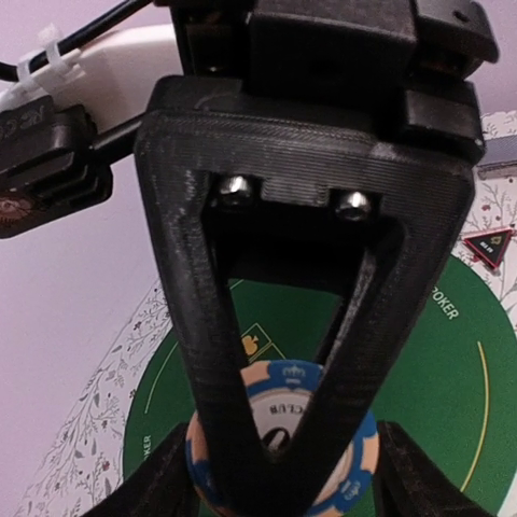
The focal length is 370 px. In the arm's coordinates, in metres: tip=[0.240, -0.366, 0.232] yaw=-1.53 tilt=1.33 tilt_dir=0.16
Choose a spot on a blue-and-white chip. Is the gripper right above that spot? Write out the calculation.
Blue-and-white chip: at (280, 387)
Going straight down, the gripper lands at: (286, 439)
Offset right in the picture ≈ 0.014 m
Offset up in the picture ≈ -0.001 m
Picture right, in the arm's axes = (cos(yaw), sin(yaw)) = (cos(-1.53), sin(-1.53)) = (0.041, -0.999)
Picture up, in the arm's axes = (-sin(yaw), cos(yaw)) = (0.999, 0.041)
Move = offset right × picture right + offset up × picture up = 0.014 × (0.041, -0.999) + (-0.001) × (0.999, 0.041) = (0.000, -0.014) m
Goal = tip + move = (0.240, -0.366) + (0.000, -0.014) = (0.240, -0.380) m
Distance to move = √(0.000² + (-0.014)²) = 0.014 m
Lined up (within 0.02 m)? 0.014 < 0.02, so yes
